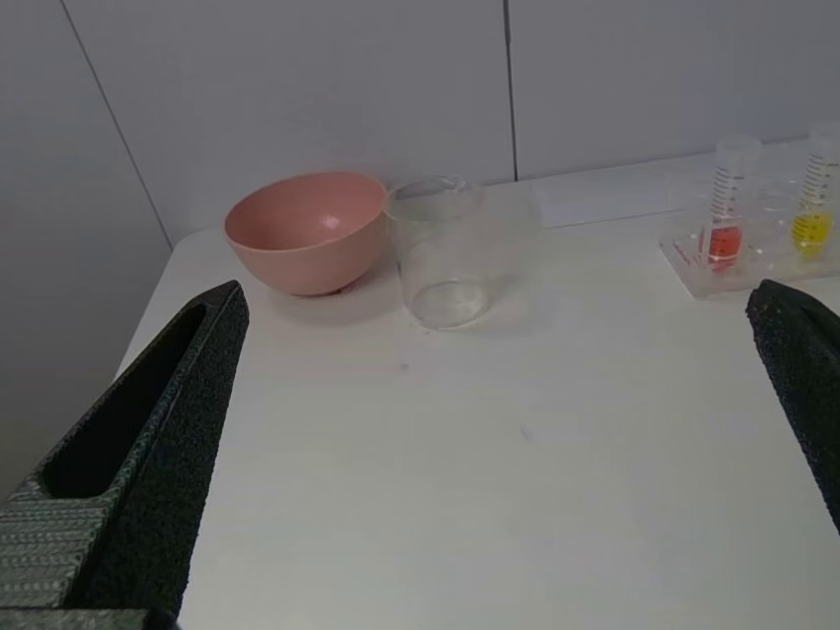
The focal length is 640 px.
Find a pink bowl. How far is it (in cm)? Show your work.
Location: (304, 228)
Endpoints: (228, 238), (387, 230)
Size in pixels = √((387 − 228)² + (238 − 230)²) = 159 px
True size ≈ 14.1 cm
Depth = focal length × true size / size in pixels = 640 × 14.1 / 159 = 56.8 cm
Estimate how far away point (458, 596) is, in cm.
35.0
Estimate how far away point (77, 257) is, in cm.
71.6
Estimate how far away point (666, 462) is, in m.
0.398
